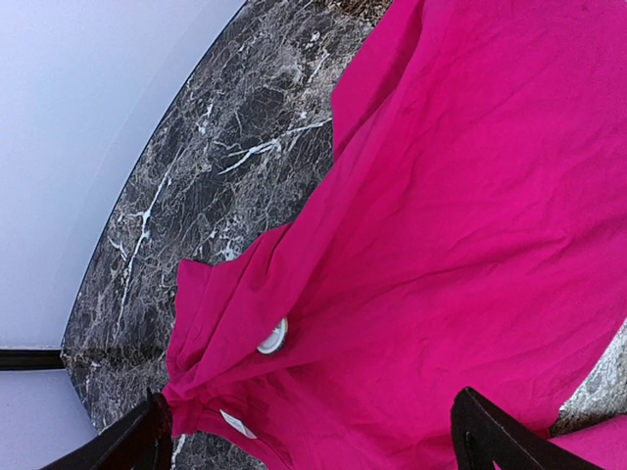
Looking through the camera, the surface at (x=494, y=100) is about 23.9 cm away.
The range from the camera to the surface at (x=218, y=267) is 28.5 cm.
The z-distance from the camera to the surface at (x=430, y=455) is 20.5 cm.
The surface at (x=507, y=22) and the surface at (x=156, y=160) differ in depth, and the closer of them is the surface at (x=507, y=22).
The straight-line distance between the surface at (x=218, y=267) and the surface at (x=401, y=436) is 20.6 cm.
